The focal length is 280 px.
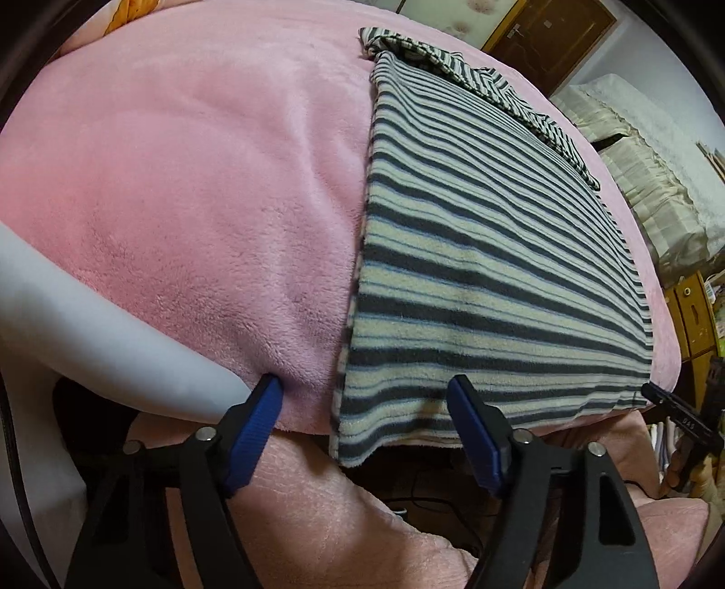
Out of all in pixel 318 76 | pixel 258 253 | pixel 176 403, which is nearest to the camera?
pixel 176 403

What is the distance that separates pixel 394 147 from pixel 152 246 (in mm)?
125

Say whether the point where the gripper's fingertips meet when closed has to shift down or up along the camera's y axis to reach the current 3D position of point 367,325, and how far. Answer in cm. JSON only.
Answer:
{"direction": "up", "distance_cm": 2.8}

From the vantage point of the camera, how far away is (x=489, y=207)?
144mm

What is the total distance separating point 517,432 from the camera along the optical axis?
0.222ft

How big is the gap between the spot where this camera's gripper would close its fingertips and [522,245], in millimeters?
120

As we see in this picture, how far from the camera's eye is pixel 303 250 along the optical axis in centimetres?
10.0

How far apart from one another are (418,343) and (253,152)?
0.110 metres

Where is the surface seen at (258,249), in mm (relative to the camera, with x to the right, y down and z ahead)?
(-37, -21, 95)

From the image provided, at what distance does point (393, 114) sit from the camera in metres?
0.143

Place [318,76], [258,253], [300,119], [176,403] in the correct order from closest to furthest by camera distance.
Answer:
[176,403]
[258,253]
[300,119]
[318,76]

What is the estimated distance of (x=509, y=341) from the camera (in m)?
0.121

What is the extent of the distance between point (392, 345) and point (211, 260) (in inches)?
2.88

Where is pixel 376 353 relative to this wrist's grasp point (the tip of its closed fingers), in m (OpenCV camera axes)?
(0.006, -0.018, -0.031)

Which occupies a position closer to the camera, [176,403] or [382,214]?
[176,403]

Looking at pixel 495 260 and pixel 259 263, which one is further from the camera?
pixel 495 260

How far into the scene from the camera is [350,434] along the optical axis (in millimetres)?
94

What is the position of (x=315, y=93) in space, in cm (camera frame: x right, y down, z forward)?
(-2.7, -12.7, 12.9)

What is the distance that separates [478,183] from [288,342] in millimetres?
145

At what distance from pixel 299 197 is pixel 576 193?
314 millimetres

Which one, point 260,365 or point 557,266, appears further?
point 557,266

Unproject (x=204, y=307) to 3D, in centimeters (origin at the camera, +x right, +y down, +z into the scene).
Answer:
(-5.5, 0.1, 8.7)

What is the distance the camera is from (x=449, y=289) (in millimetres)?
113

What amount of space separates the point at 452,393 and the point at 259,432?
0.072 meters

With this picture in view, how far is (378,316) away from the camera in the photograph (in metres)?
0.101

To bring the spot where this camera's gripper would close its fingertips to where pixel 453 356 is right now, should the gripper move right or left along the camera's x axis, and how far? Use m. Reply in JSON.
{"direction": "right", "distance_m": 0.039}

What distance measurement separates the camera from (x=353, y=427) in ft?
0.309
